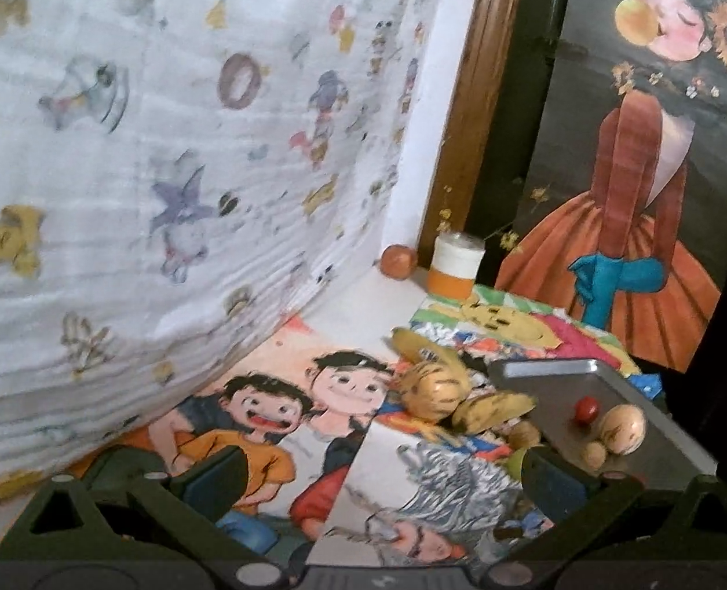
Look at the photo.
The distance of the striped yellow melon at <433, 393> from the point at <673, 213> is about 88.7 cm.
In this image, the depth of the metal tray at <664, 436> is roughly 38.8 cm.
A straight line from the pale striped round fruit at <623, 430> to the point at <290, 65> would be 42.0 cm long.
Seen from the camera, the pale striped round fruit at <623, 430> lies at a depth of 34.2 cm.
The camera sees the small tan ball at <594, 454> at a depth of 32.2 cm.
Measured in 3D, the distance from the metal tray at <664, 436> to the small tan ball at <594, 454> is 16.0 cm.
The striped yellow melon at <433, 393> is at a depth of 33.9 cm.
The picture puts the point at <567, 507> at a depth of 9.3 cm.
